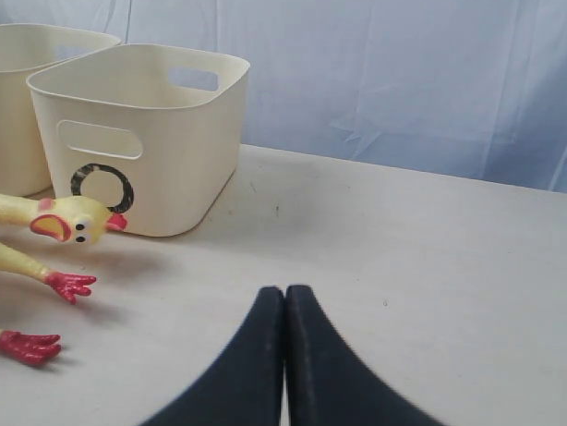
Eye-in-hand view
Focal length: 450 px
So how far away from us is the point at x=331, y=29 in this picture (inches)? Roughly 28.3 in from the viewpoint.
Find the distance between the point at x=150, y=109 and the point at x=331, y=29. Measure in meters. Around 0.434 m.
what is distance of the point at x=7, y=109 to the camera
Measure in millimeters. Its depth is about 450 mm.
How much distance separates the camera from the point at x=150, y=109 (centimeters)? The point at x=150, y=109 sits about 38.6 cm away.
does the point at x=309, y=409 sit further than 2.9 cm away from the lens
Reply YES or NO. YES
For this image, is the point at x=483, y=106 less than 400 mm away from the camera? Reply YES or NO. NO
